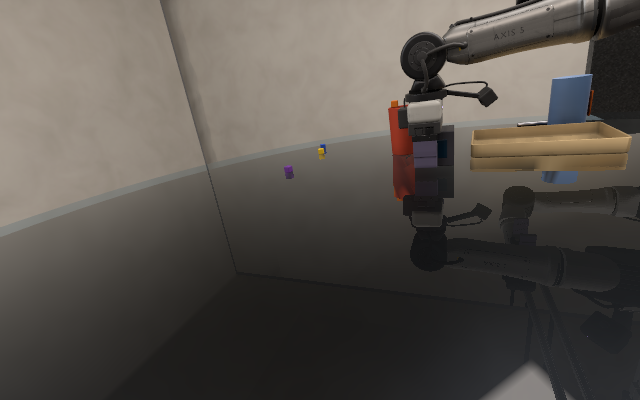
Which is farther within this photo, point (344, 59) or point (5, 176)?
point (344, 59)

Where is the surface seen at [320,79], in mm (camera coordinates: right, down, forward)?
(5, -1316, 3335)

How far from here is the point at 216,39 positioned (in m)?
3.622

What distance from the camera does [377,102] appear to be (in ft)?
10.497

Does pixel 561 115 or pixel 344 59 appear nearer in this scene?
pixel 561 115

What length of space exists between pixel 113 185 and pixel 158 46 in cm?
170.8

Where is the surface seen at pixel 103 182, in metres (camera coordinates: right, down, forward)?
(-2.119, -0.171, 2.989)

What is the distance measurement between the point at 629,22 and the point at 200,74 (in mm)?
4210

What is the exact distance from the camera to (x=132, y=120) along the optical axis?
3.255m

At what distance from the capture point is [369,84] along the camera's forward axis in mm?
3163

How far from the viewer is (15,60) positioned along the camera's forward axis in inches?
93.92

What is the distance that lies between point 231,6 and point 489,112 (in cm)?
295.1

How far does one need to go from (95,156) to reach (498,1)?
3.853 metres

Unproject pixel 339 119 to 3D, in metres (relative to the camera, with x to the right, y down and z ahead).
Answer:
(0.218, -0.902, 3.421)

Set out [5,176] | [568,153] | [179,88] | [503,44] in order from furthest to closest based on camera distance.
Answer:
1. [179,88]
2. [5,176]
3. [568,153]
4. [503,44]

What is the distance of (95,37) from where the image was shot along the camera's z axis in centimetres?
291.6

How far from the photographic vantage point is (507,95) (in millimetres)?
2754

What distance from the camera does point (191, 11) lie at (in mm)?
3609

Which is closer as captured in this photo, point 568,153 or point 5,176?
point 568,153

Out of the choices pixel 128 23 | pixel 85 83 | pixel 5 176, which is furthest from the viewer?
pixel 128 23

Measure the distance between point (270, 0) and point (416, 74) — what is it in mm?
3388

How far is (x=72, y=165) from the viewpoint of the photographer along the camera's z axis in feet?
9.008

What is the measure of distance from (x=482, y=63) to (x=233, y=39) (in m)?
2.665
